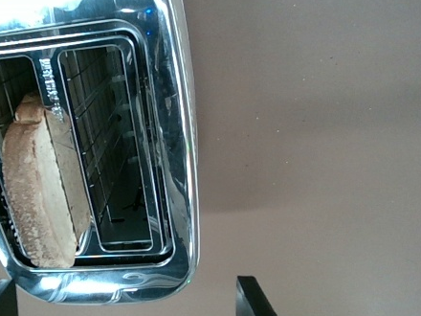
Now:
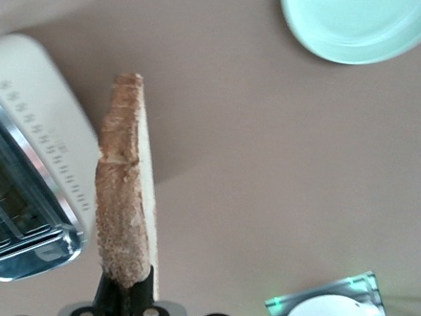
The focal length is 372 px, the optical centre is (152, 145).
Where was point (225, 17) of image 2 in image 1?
[418, 36]
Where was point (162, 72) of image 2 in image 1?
[308, 78]
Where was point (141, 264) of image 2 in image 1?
moved
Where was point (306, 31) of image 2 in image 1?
out of view
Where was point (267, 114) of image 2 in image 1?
[405, 170]
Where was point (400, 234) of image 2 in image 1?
out of view
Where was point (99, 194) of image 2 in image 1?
moved
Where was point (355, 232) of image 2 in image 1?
out of view
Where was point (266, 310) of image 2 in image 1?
out of view
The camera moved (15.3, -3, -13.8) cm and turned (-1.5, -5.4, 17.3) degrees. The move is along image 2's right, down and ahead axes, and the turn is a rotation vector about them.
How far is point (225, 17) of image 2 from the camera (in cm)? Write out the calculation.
Match in image 1: (418, 36)
Lens distortion: small
Corrected for the turn = (418, 36) rotated by (1.5, 5.4, -17.3) degrees = (427, -69)
Shift in x = 427 − 225 = 202 px
Pixels from centre = 427 − 152 = 275 px
Depth = (focal length × move right − pixels from centre × move ahead) / shift = (372 × 15.3 − 275 × (-13.8)) / 202 = (5691.6 − (-3795)) / 202 = 9486.6 / 202 = 47.0 cm
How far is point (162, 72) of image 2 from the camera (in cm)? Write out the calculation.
Match in image 1: (308, 78)
Lens distortion: small
Corrected for the turn = (308, 78) rotated by (1.5, 5.4, -17.3) degrees = (321, 14)
Shift in x = 321 − 162 = 159 px
Pixels from centre = 321 − 152 = 169 px
Depth = (focal length × move right − pixels from centre × move ahead) / shift = (372 × 15.3 − 169 × (-13.8)) / 159 = (5691.6 − (-2332.2)) / 159 = 8023.8 / 159 = 50.5 cm
